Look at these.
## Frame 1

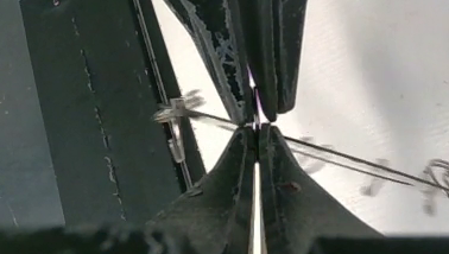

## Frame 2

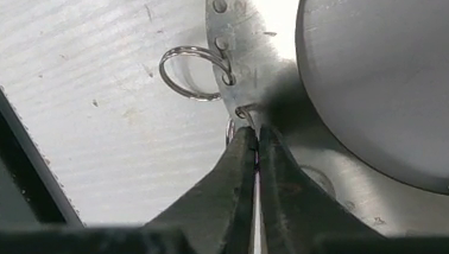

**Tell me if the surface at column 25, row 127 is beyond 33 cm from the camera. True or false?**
False

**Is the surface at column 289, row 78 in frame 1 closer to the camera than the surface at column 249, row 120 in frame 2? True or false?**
True

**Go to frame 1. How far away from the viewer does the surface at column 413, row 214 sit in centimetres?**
37.0

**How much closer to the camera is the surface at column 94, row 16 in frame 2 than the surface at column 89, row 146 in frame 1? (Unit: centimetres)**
33.4

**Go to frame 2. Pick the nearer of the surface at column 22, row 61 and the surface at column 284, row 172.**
surface at column 284, row 172

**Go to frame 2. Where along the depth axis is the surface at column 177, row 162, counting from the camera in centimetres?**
18.6

